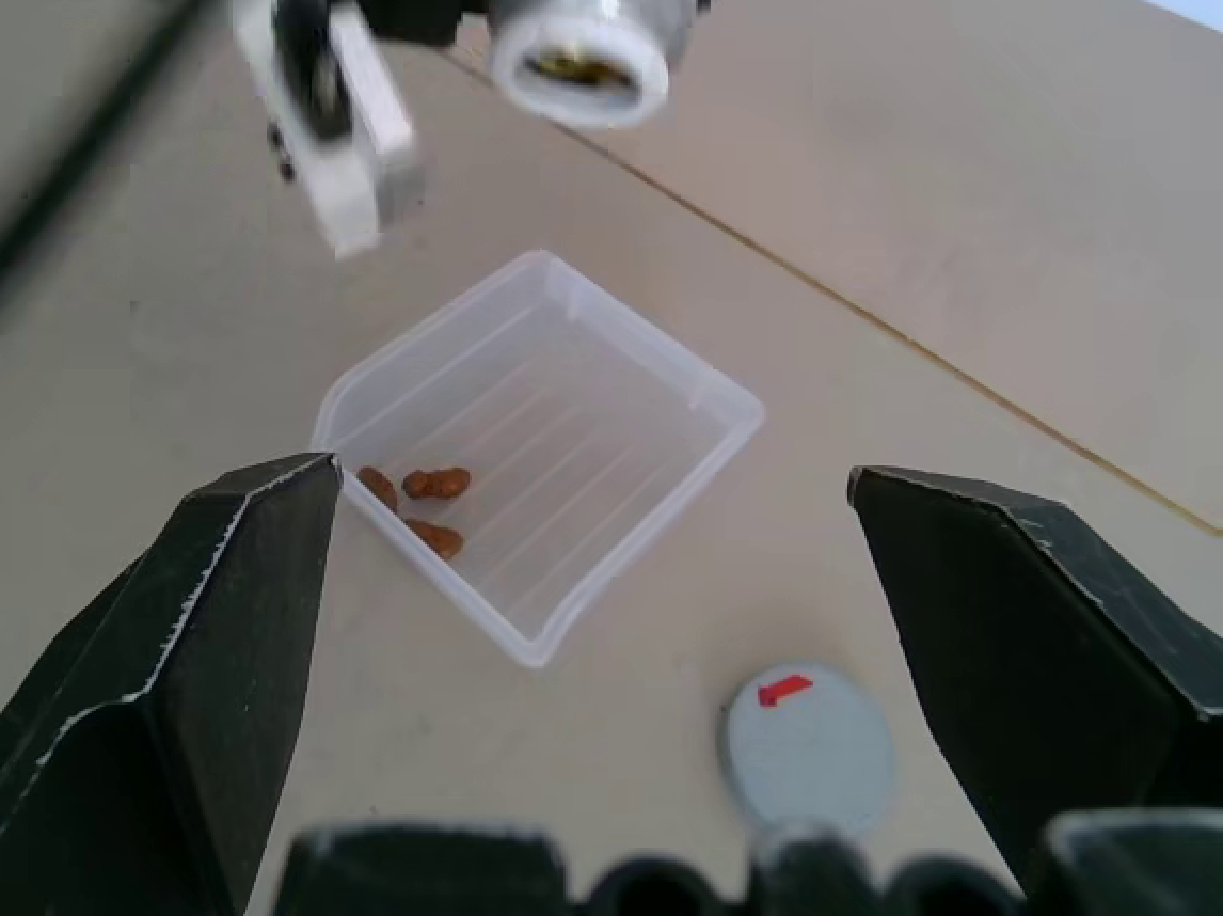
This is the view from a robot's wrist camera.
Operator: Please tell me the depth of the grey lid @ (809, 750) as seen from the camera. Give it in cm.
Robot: 23.6
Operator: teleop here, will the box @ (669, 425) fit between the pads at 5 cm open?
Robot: No
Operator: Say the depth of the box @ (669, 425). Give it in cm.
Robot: 30.7
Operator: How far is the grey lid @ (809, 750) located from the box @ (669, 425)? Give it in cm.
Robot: 11.8
